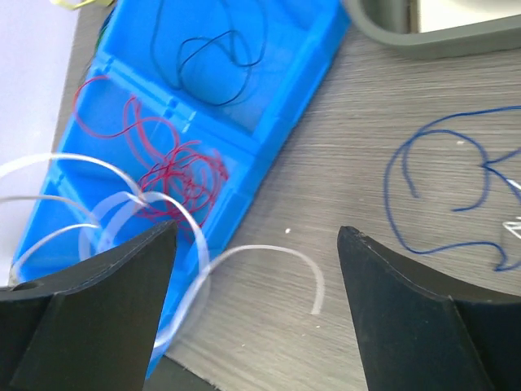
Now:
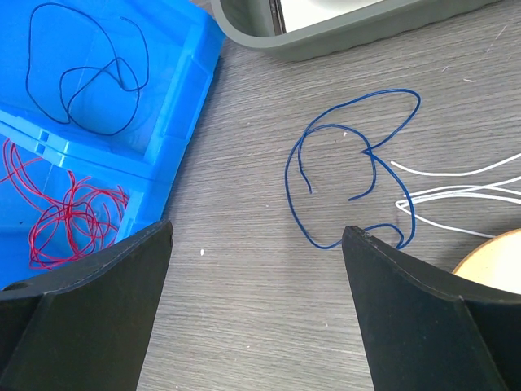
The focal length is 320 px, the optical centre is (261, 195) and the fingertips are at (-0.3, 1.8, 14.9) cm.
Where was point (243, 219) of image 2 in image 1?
[335, 208]
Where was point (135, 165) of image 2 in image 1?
[245, 141]
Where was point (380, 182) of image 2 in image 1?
[491, 198]
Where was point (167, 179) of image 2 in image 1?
[269, 157]
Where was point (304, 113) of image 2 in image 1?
[419, 114]
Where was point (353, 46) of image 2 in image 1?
[492, 51]
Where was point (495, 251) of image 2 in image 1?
out of view
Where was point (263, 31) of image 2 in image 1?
[390, 24]
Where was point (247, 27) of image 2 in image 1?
[375, 18]
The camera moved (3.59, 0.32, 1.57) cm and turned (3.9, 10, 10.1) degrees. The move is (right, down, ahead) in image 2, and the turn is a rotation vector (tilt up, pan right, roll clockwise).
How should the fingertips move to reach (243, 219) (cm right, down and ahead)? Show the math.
Match in image 1: (335, 208)
Lens distortion: small
Without the rotation = (335, 208) rotated by (-3.9, -10, -10.1) degrees = (281, 221)
Parallax in x = 281 - 243 = 38 px
Pixels from centre = 281 - 261 = 20 px
Depth = (focal length · move right - pixels from centre · move ahead) / parallax = (320 · 3.59 - 20 · 1.57) / 38 = (1148.8 - 31.4) / 38 = 1117.4 / 38 = 29.4 cm
Right of the camera = (x - centre x) · depth / focal length = (243 - 261) · 29.4 / 320 = -1.7 cm
Down from the camera = (y - centre y) · depth / focal length = (219 - 195) · 29.4 / 320 = 2.2 cm
From the fingertips = (right, down, depth) - fingertips = (-1.7, 2.2, 29.4) - (-0.3, 1.8, 14.9) = (-1.4, 0.4, 14.5) cm
Would the fingertips close on that exact spot? no
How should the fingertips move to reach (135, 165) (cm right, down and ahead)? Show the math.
Match in image 1: (245, 141)
Lens distortion: small
Without the rotation = (245, 141) rotated by (-3.9, -10, -10.1) degrees = (181, 171)
Parallax in x = 181 - 135 = 46 px
Pixels from centre = 181 - 261 = -80 px
Depth = (focal length · move right - pixels from centre · move ahead) / parallax = (320 · 3.59 - (-80) · 1.57) / 46 = (1148.8 - (-125.6)) / 46 = 1274.4 / 46 = 27.7 cm
Right of the camera = (x - centre x) · depth / focal length = (135 - 261) · 27.7 / 320 = -10.9 cm
Down from the camera = (y - centre y) · depth / focal length = (165 - 195) · 27.7 / 320 = -2.6 cm
From the fingertips = (right, down, depth) - fingertips = (-10.9, -2.6, 27.7) - (-0.3, 1.8, 14.9) = (-10.6, -4.4, 12.8) cm
Would the fingertips close on that exact spot? no
